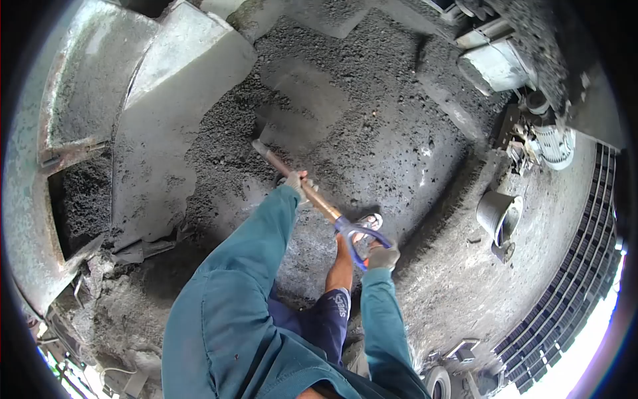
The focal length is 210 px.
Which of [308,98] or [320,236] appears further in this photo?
[320,236]

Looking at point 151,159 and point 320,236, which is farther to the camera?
point 320,236

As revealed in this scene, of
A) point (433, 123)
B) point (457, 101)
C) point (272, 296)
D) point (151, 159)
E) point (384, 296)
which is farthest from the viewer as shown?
point (272, 296)

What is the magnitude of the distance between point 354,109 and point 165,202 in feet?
3.485

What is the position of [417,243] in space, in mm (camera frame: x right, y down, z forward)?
(555, 233, 1009)

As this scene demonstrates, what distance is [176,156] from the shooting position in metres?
0.762

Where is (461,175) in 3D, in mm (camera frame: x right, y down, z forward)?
(810, -146, 932)

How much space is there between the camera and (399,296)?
3.244 ft

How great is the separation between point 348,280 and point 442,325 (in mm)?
1120

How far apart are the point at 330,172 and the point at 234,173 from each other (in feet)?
1.644

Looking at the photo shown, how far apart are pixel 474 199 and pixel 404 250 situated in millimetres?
497

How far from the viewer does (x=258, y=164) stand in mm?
1020

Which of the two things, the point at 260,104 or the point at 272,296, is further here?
the point at 272,296

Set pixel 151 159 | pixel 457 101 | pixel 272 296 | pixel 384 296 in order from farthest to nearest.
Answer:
pixel 272 296
pixel 457 101
pixel 151 159
pixel 384 296

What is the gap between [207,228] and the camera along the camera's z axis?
114.7 cm

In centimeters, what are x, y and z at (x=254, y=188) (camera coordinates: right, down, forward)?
(-33.3, -7.1, 106.8)

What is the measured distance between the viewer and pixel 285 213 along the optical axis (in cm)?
46.9

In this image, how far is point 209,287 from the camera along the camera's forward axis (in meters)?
0.179

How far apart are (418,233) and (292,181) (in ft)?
2.567

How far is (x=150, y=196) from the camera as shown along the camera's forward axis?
721 mm

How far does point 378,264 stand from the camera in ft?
1.669

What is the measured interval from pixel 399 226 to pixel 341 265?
0.447m

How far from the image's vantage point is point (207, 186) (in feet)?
3.375
